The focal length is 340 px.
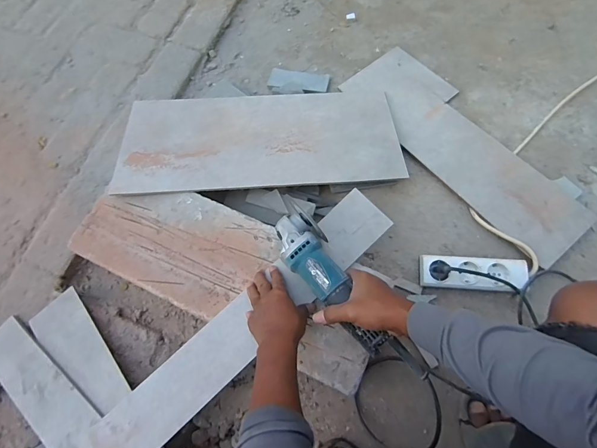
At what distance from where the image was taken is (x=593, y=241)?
2.164 feet

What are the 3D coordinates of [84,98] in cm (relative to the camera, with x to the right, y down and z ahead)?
(-54.0, -31.8, 84.4)

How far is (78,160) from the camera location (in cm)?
78.8

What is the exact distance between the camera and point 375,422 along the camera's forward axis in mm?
621

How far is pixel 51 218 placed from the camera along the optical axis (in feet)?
2.48

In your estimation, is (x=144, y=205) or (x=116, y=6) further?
(x=116, y=6)

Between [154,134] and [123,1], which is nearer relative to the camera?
[154,134]

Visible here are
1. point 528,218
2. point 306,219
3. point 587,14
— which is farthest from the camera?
point 587,14

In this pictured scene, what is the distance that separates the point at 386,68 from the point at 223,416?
0.86m

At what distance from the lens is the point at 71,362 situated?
2.121ft

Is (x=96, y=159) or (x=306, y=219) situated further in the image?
(x=96, y=159)

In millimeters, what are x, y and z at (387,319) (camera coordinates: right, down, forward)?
(117, 123, 450)

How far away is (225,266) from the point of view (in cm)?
63.3

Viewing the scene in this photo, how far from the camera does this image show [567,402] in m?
0.30

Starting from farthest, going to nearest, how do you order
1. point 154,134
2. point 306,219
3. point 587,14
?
point 587,14
point 154,134
point 306,219

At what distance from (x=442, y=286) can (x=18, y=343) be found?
809mm

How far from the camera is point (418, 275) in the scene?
68.1cm

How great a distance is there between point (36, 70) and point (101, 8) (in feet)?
0.82

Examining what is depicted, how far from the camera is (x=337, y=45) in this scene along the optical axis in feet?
2.94

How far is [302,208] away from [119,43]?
71.3 cm

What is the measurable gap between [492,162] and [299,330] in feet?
1.79

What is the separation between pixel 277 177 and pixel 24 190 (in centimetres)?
58.4

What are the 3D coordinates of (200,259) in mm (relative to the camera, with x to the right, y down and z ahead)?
(-182, 64, 642)
